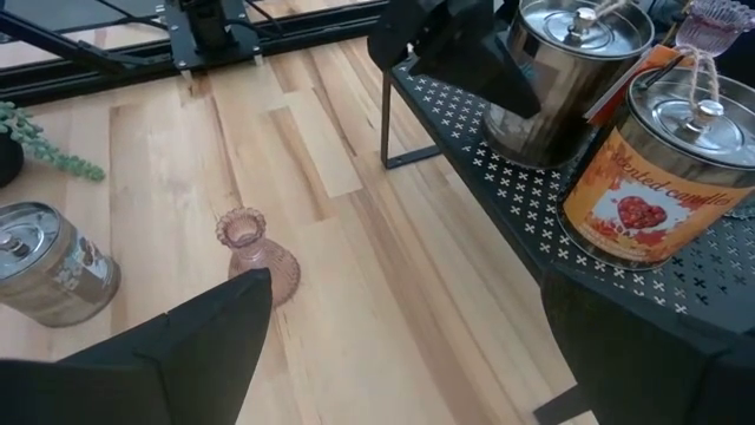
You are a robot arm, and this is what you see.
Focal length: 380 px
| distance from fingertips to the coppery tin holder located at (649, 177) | 15.1 centimeters |
